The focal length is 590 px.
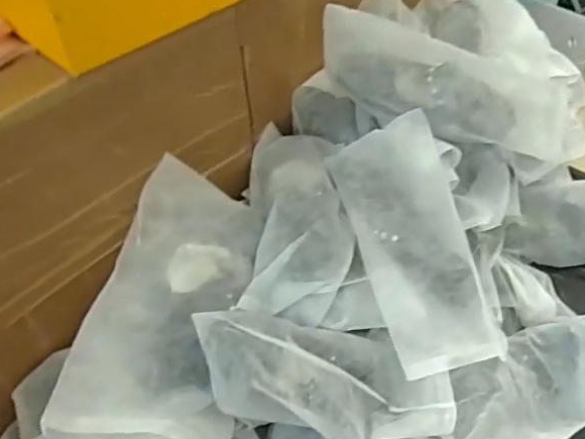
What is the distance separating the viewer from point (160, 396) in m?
0.60

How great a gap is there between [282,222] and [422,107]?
0.23 meters

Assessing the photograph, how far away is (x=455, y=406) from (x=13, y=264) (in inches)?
18.22

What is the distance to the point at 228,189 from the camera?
76.1 cm

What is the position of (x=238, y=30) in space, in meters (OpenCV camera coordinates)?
(-0.056, -0.206, 0.666)

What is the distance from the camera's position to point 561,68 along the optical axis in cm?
86.9

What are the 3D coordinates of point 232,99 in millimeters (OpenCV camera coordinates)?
(-67, -141, 716)

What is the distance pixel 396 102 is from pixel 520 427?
1.343 feet

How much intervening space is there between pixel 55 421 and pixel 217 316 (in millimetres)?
162

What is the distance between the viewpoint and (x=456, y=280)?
63.4 centimetres

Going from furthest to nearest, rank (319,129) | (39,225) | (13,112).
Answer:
(319,129), (39,225), (13,112)

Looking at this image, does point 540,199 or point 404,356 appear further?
point 540,199

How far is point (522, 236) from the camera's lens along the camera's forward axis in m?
0.83

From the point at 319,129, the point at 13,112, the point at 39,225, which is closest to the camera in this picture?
the point at 13,112

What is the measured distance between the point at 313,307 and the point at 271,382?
106mm

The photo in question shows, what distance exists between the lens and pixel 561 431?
2.055 ft

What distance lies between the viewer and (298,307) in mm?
658

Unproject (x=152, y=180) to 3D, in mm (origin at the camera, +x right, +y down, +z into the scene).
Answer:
(-144, -41, 650)

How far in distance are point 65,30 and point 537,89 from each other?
1.859 ft

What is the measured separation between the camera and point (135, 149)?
0.63m

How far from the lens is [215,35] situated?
0.63 m

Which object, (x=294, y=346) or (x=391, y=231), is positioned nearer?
(x=294, y=346)
